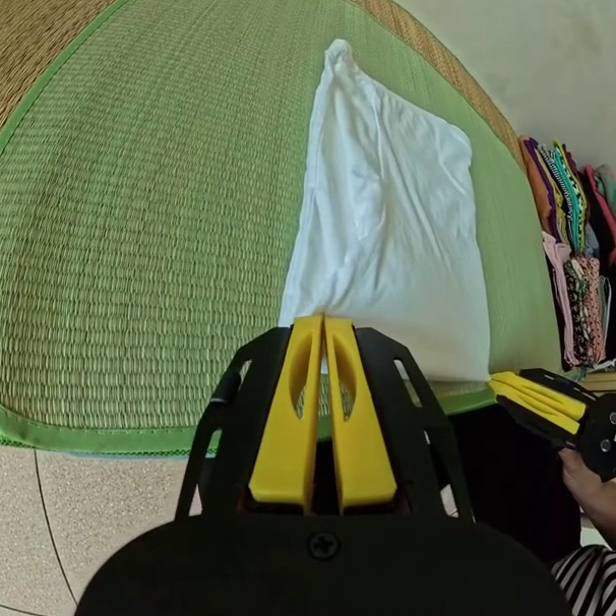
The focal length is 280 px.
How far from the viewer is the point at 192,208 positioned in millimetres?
199

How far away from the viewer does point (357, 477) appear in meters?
0.061

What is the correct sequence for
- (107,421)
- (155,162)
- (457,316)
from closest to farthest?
(107,421) → (155,162) → (457,316)

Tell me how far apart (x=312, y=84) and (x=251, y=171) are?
181mm

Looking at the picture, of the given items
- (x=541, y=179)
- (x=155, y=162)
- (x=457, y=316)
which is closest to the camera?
(x=155, y=162)

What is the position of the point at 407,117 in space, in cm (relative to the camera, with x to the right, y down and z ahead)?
(14.7, -29.7, 37.2)

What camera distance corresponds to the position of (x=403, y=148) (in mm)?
352

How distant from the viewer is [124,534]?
1.783 ft

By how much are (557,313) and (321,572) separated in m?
1.105

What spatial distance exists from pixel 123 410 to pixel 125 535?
31.58 inches

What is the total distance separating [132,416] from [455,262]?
16.29 inches

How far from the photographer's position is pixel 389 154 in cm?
33.2

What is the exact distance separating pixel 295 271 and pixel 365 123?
236 mm

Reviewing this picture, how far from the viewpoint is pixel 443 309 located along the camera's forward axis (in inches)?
13.02

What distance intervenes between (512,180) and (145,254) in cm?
95.4

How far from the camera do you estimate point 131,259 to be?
169 millimetres

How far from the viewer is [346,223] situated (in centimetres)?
25.5

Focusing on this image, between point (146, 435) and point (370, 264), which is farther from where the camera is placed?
point (370, 264)

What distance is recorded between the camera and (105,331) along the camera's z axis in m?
0.152

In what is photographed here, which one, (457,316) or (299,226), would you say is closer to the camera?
(299,226)

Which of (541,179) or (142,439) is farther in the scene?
(541,179)

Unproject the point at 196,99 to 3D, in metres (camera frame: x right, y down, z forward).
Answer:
(-0.104, -0.194, 0.215)

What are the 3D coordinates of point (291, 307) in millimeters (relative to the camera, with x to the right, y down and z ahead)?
(-13, -1, 216)
